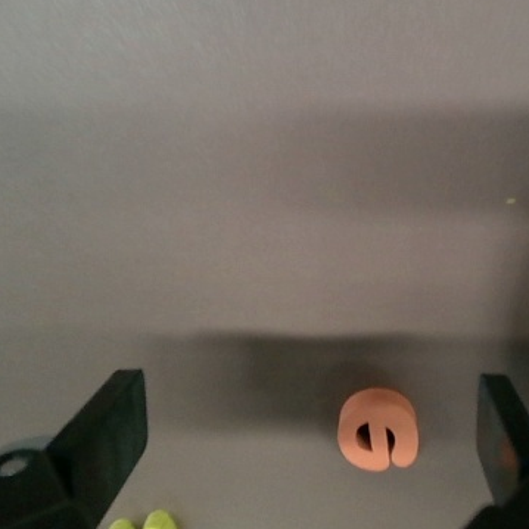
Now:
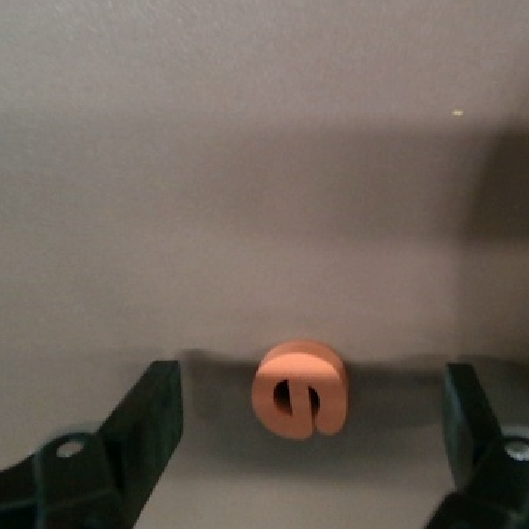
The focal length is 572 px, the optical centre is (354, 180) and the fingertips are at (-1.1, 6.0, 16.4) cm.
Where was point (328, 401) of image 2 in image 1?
[402, 439]
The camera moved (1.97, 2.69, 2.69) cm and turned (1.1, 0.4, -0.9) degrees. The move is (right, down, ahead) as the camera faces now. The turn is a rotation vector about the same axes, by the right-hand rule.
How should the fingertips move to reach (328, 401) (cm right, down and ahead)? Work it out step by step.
Match in image 1: (402, 439)
Lens distortion: small
Without the rotation = (402, 439) rotated by (-1.1, -0.4, 0.9) degrees = (394, 453)
Disparity in x = 394 − 328 = 66 px
Pixels from centre = 394 − 354 = 40 px
Depth = (focal length × move right − pixels from centre × move ahead) / disparity = (572 × 1.97 − 40 × 2.69) / 66 = (1126.84 − 107.6) / 66 = 1019.24 / 66 = 15.4 cm
Right of the camera = (x − centre x) × depth / focal length = (328 − 354) × 15.4 / 572 = -0.7 cm
Down from the camera = (y − centre y) × depth / focal length = (401 − 180) × 15.4 / 572 = 6.0 cm
Offset = (right, down, depth) − fingertips = (-0.7, 6.0, 15.4) − (-1.1, 6.0, 16.4) = (0.4, 0.0, -1.0) cm
Between the fingers? yes
